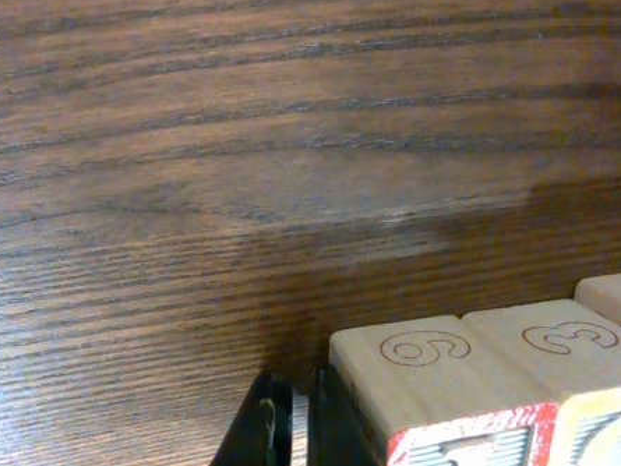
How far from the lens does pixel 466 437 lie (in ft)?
0.240

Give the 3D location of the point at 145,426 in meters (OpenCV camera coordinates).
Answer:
(-0.034, 0.040, 0.092)

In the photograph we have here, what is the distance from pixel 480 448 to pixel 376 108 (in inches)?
2.40

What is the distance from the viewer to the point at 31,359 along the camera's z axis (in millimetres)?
82

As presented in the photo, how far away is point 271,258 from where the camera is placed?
0.088m

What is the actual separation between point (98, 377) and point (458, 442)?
0.067 m

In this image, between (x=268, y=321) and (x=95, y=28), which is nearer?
(x=95, y=28)

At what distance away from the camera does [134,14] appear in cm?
7.0

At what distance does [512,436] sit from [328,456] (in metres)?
0.033

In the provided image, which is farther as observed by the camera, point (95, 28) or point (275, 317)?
point (275, 317)

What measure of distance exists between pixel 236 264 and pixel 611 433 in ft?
0.239

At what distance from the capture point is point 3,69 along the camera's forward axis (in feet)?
0.221

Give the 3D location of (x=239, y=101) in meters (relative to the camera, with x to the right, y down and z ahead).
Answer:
(-0.012, -0.023, 0.078)

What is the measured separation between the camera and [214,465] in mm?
62

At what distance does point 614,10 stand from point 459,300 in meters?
0.065

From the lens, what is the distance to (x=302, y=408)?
0.076m

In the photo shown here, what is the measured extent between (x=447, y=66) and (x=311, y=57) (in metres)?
0.026

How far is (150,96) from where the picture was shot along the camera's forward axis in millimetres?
74

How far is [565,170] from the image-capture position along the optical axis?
99 mm

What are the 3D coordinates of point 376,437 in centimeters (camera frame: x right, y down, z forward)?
(1.1, 3.4, 7.5)
